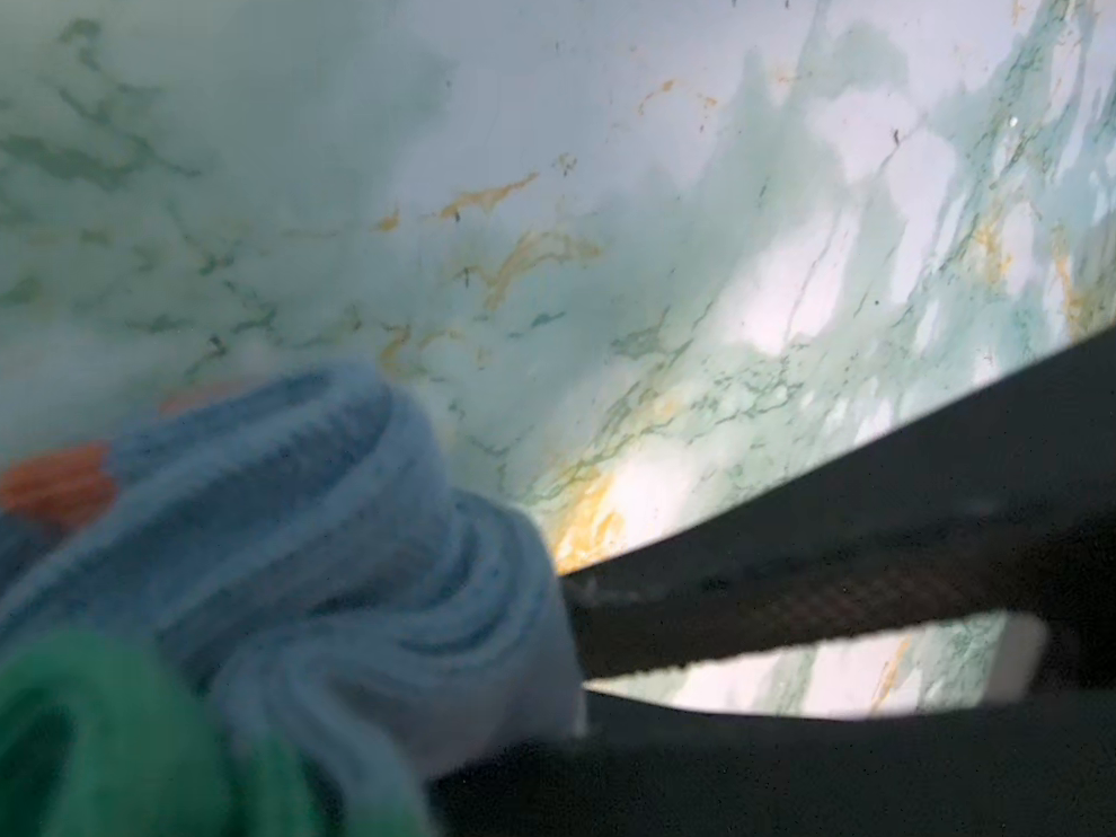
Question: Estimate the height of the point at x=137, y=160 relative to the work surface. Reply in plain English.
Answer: It's 0.0 centimeters up.

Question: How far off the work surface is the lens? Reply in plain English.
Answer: It's 8.7 centimeters up.

